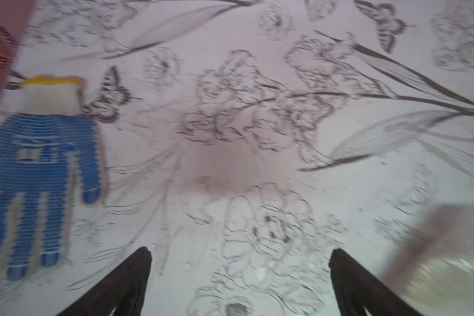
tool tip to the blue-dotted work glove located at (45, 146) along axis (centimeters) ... 13
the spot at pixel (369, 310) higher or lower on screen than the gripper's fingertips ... lower
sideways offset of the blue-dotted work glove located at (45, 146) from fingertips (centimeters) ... 23 left
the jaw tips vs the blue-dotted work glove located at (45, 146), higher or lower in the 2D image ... lower
